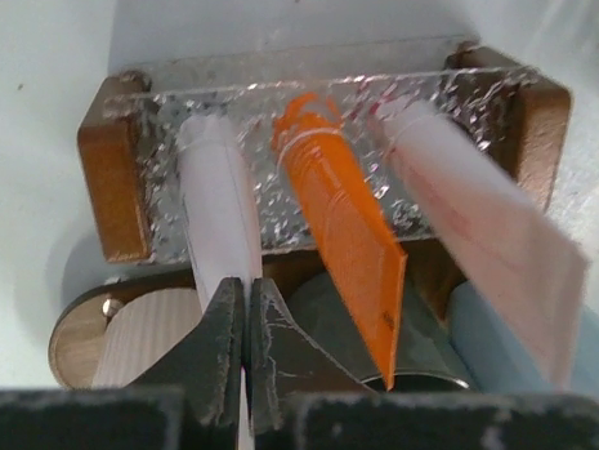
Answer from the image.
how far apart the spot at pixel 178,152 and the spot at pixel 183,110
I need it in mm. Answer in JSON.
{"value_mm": 17}
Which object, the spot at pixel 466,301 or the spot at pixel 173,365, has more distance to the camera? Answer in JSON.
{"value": "spot at pixel 466,301"}
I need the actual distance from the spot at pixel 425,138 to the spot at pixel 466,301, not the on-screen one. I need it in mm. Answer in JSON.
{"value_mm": 125}
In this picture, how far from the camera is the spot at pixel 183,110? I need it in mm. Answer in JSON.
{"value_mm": 210}
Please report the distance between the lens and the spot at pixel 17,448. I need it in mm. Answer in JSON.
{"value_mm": 31}
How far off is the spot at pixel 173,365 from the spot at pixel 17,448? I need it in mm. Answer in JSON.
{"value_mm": 55}
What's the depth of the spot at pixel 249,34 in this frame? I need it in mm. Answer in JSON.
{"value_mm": 263}
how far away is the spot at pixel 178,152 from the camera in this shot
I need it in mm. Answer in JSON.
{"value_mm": 214}
